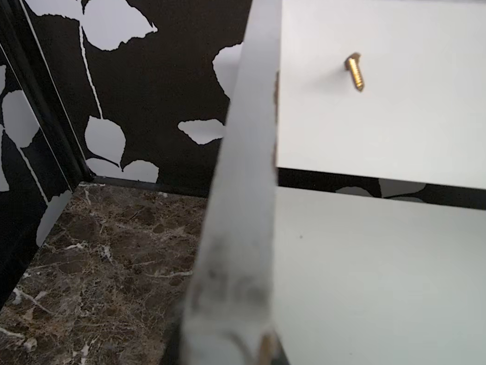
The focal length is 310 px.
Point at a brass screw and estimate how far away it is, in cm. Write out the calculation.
Location: (352, 62)
Endpoints: (351, 54), (355, 87)
Apparent size = √((355 − 351)² + (87 − 54)²) = 33 px
True size ≈ 1.3 cm
Depth = focal length × true size ÷ apparent size = 310 × 1.3 ÷ 33 = 12.2 cm
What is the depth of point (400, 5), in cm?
11.1
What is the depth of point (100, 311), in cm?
39.6
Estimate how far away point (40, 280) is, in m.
0.42
